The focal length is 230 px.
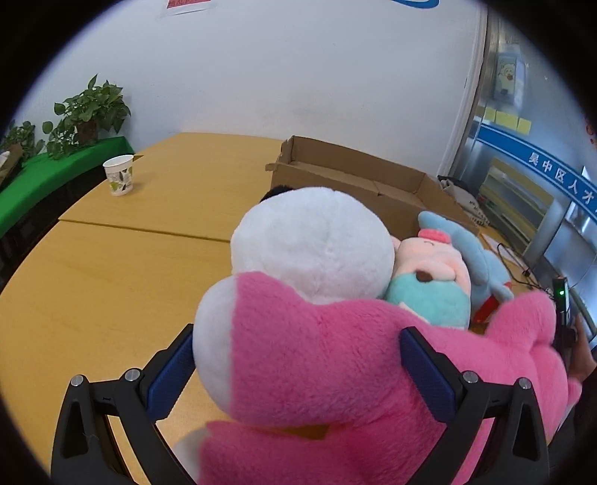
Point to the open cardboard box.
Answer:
(350, 179)

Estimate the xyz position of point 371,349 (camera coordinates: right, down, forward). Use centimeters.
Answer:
(3.6, 4.6, 10.4)

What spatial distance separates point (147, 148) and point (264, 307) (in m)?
0.82

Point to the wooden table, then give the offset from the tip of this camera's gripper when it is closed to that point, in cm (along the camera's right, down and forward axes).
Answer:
(112,280), offset (-22.9, -0.7, 8.0)

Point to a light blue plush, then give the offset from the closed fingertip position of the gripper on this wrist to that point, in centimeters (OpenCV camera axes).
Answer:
(474, 253), offset (21.5, -4.0, 9.4)

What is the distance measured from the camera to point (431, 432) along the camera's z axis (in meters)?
0.09

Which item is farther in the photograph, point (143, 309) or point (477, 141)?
point (477, 141)

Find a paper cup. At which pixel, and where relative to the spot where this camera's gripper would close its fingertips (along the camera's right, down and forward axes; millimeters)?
[119, 175], offset (-346, -193, 187)

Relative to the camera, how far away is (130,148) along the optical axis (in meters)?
0.83

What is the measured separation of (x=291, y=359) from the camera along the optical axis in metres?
0.09

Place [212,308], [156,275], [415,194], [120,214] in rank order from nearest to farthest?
[212,308], [156,275], [120,214], [415,194]

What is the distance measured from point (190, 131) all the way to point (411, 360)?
1115 mm

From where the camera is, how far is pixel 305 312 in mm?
107

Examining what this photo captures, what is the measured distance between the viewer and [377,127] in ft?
2.85

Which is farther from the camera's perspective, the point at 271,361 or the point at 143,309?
the point at 143,309

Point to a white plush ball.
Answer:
[313,238]

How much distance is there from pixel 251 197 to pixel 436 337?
1.236 ft

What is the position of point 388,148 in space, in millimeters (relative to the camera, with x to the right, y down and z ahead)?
(414, -512, 929)

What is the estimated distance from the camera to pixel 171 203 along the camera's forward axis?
35.2 cm

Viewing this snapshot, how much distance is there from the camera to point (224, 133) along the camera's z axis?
2.823 feet

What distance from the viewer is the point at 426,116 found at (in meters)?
0.81

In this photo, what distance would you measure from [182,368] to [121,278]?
21.4 centimetres
